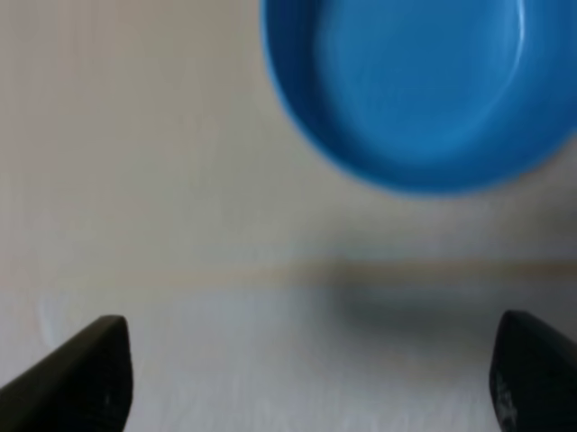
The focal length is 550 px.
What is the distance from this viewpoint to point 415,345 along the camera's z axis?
20.5 centimetres

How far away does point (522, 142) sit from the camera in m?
0.189

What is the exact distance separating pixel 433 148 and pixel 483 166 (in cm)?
2.0

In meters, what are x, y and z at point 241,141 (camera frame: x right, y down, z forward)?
(-0.017, -0.026, 0.201)

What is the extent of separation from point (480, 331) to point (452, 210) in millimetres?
47

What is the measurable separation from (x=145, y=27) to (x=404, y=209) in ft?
0.377

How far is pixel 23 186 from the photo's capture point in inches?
8.17

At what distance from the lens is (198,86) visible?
0.658 ft

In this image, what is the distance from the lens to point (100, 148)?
20.5cm

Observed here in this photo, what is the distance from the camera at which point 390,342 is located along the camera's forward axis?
0.674 feet

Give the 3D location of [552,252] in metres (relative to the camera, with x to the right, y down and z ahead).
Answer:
(0.096, 0.014, 0.201)

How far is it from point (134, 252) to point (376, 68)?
0.113 metres

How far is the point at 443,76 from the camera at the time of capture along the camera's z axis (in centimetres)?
20.3

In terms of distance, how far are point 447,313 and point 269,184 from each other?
0.082 metres

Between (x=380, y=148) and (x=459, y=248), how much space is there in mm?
47

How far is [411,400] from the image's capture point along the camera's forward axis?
204 mm

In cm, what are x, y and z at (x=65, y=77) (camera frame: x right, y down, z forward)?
(-8.2, -5.0, 20.4)

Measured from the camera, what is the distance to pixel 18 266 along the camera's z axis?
0.210m
